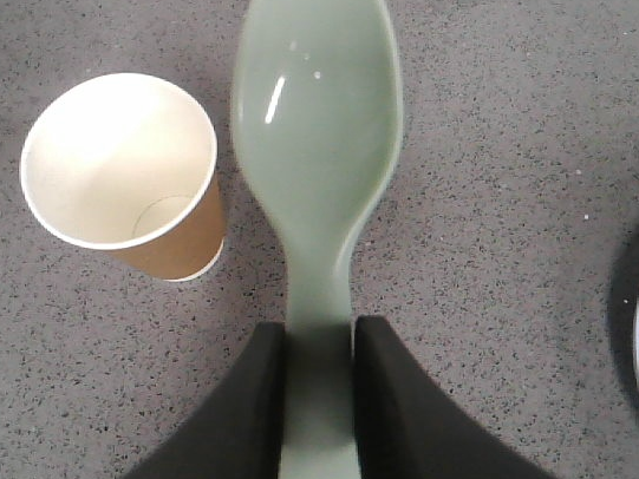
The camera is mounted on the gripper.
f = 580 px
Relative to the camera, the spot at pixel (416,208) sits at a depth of 0.40 m.
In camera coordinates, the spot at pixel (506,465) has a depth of 0.07 m.
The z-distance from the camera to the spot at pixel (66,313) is 0.37 m.
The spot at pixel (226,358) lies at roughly 0.37 m from the camera.
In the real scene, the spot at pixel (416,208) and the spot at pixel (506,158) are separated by 0.08 m, point to point.
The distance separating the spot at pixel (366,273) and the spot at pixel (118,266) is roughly 0.16 m.
